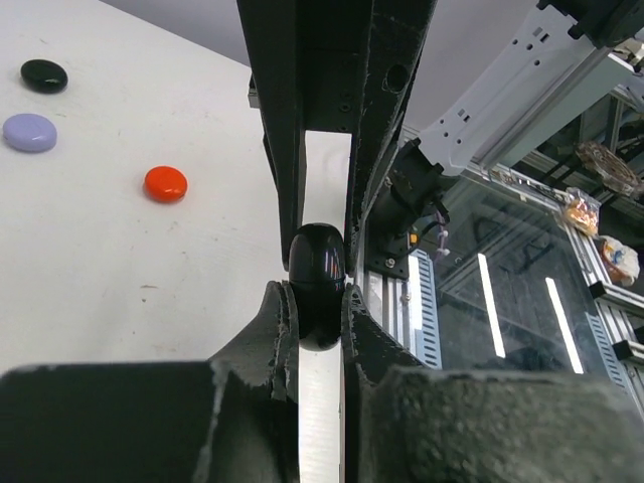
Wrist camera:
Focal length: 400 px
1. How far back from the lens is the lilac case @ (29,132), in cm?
43.3 centimeters.
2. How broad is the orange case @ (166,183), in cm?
About 5.0 centimeters across.
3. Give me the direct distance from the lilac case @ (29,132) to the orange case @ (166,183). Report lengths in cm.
15.3 centimeters or so.
